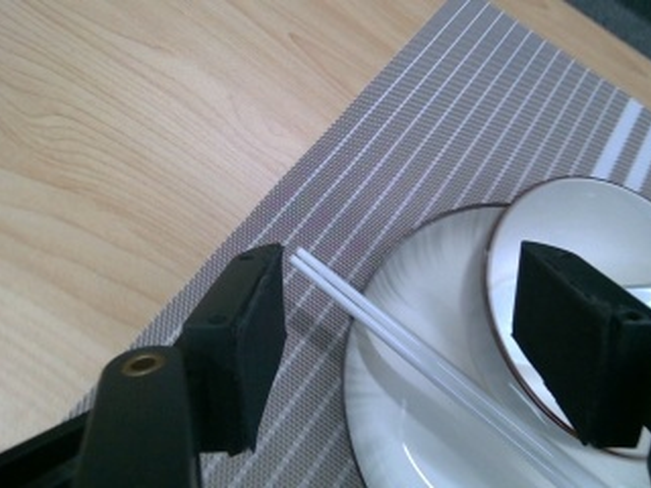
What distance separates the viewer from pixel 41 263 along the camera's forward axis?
0.720 ft

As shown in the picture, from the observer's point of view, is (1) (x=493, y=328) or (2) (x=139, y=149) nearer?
(1) (x=493, y=328)

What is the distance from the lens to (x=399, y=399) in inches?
8.19

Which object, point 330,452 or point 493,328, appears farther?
point 330,452

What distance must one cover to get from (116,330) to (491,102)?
0.26 meters

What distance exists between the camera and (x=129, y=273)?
222mm

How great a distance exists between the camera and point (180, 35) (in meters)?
0.27

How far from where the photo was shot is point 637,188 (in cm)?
28.0

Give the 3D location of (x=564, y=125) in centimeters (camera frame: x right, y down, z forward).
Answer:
(16.5, -8.2, 29.0)

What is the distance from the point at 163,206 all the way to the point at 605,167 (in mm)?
278

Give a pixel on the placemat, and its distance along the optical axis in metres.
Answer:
(422,133), 0.272 metres

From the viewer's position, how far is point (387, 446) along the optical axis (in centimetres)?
19.7

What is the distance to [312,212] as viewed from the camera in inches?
9.63

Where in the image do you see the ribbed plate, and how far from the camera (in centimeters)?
(422, 407), 20.8 centimeters

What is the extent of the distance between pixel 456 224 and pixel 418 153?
6.5cm

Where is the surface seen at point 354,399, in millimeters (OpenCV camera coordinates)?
(13, 68, 192)

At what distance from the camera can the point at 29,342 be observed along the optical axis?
0.679 ft

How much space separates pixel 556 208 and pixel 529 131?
0.12 m

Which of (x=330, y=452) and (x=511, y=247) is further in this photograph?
(x=330, y=452)
